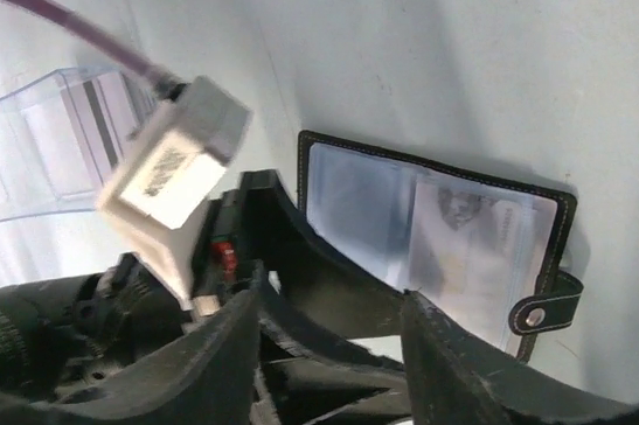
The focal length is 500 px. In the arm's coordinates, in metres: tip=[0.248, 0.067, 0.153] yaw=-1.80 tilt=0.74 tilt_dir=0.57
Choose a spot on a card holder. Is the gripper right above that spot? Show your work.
Card holder: at (452, 231)
Going straight down, the gripper lands at: (477, 187)
Offset right in the picture ≈ -0.010 m
Offset up in the picture ≈ -0.025 m
Picture right, in the arm's axes = (cos(yaw), sin(yaw)) = (cos(-1.80), sin(-1.80)) = (-0.227, -0.974)
Picture up, in the arm's axes = (-sin(yaw), cos(yaw)) = (0.974, -0.227)
Move = offset right × picture right + offset up × picture up = -0.010 × (-0.227, -0.974) + (-0.025) × (0.974, -0.227) = (-0.022, 0.015) m
Goal = tip + move = (0.248, 0.067) + (-0.022, 0.015) = (0.226, 0.082) m
Distance to move = √((-0.022)² + 0.015²) = 0.027 m
Lined up (within 0.02 m)? 0.027 ≥ 0.02, so no
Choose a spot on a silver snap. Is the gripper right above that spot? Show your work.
Silver snap: at (535, 319)
Going straight down, the gripper lands at: (477, 187)
Offset right in the picture ≈ 0.042 m
Offset up in the picture ≈ -0.049 m
Picture right, in the arm's axes = (cos(yaw), sin(yaw)) = (cos(-1.80), sin(-1.80)) = (-0.227, -0.974)
Picture up, in the arm's axes = (-sin(yaw), cos(yaw)) = (0.974, -0.227)
Move = offset right × picture right + offset up × picture up = 0.042 × (-0.227, -0.974) + (-0.049) × (0.974, -0.227) = (-0.057, -0.030) m
Goal = tip + move = (0.248, 0.067) + (-0.057, -0.030) = (0.191, 0.037) m
Distance to move = √((-0.057)² + (-0.030)²) = 0.064 m
Lined up (within 0.02 m)? 0.064 ≥ 0.02, so no
